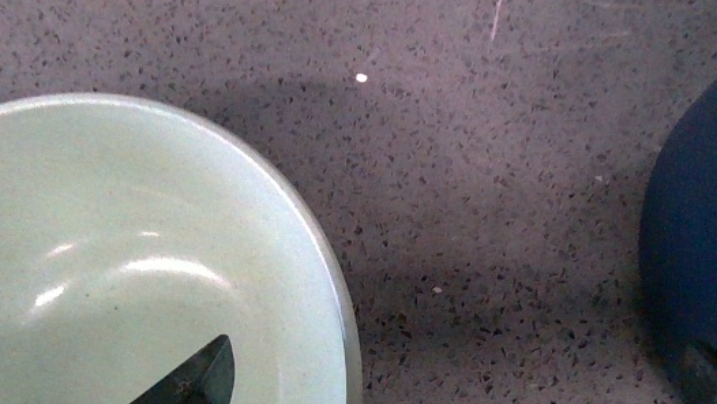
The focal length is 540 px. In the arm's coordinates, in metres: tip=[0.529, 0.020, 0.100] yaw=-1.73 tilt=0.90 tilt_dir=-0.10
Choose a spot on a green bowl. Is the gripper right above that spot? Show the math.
Green bowl: at (116, 306)
Where the gripper would land: (442, 382)
Error right in the image ≈ -0.092 m
Error up in the image ≈ 0.020 m
Image right, in the arm's axes = (cos(yaw), sin(yaw)) = (cos(-1.73), sin(-1.73)) = (-0.159, -0.987)
Image up, in the arm's axes = (-sin(yaw), cos(yaw)) = (0.987, -0.159)
Move = error right × image right + error up × image up = -0.092 × (-0.159, -0.987) + 0.020 × (0.987, -0.159) = (0.034, 0.088) m
New position = tip + move = (0.529, 0.020) + (0.034, 0.088) = (0.563, 0.108) m
Distance to move = √(0.034² + 0.088²) = 0.094 m
Lined up (within 0.02 m)? 0.094 ≥ 0.02, so no
